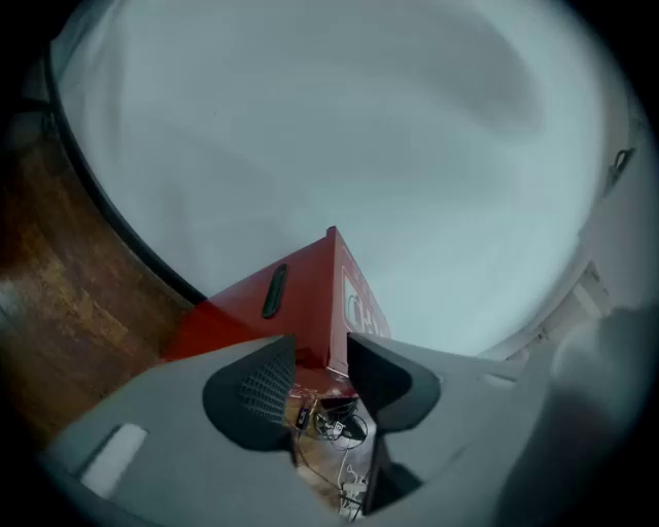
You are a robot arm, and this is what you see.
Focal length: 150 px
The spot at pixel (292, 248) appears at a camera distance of 0.29 m.
